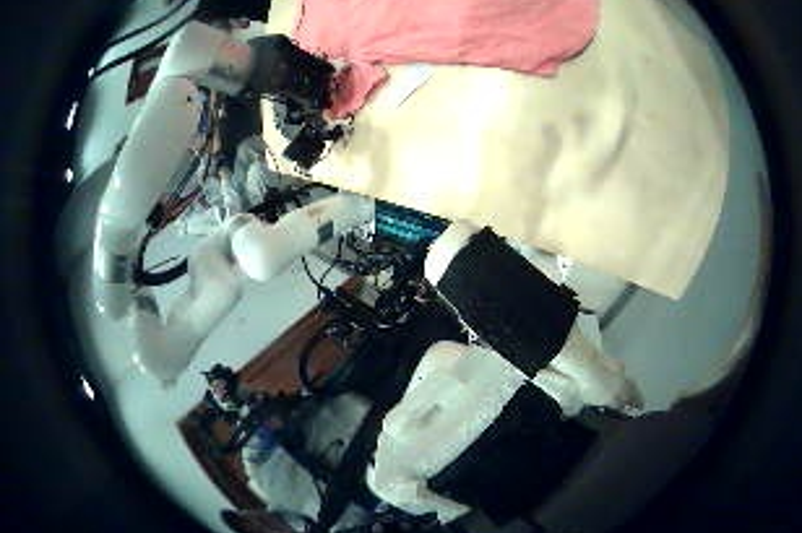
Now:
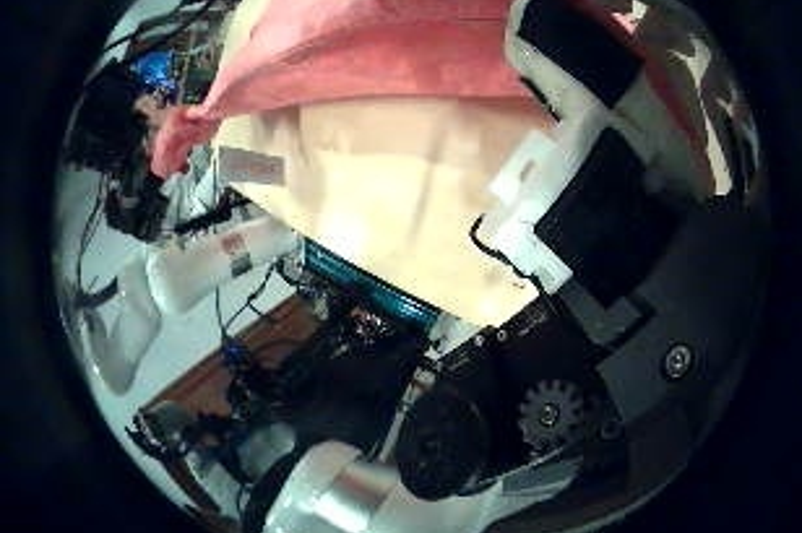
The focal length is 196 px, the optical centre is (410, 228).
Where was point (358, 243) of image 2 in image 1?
[435, 194]
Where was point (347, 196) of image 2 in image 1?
[426, 158]
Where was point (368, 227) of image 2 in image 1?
[445, 179]
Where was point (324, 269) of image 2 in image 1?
[394, 233]
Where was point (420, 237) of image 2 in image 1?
[488, 180]
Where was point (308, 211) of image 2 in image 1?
[388, 178]
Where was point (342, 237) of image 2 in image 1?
[421, 193]
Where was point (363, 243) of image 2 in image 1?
[440, 193]
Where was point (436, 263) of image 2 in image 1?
[501, 198]
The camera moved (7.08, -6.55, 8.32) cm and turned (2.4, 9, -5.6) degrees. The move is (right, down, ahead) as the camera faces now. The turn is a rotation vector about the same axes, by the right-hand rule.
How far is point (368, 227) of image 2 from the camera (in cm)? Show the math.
Same point in image 1: (445, 179)
Lens distortion: small
Without the rotation = (445, 179) rotated by (-2.4, -9, 5.6) degrees = (418, 190)
Disparity in x = 418 - 368 = 50 px
Pixels from centre = 418 - 410 = 8 px
Depth = (focal length * move right - pixels from centre * move ahead) / disparity = (196 * 7.08 - 8 * 8.32) / 50 = (1387.68 - 66.56) / 50 = 1321.12 / 50 = 26.4 cm
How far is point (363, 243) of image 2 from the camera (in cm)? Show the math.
Same point in image 1: (440, 193)
Lens distortion: small
Without the rotation = (440, 193) rotated by (-2.4, -9, 5.6) degrees = (412, 203)
Disparity in x = 412 - 363 = 49 px
Pixels from centre = 412 - 410 = 2 px
Depth = (focal length * move right - pixels from centre * move ahead) / disparity = (196 * 7.08 - 2 * 8.32) / 49 = (1387.68 - 16.64) / 49 = 1371.04 / 49 = 28.0 cm
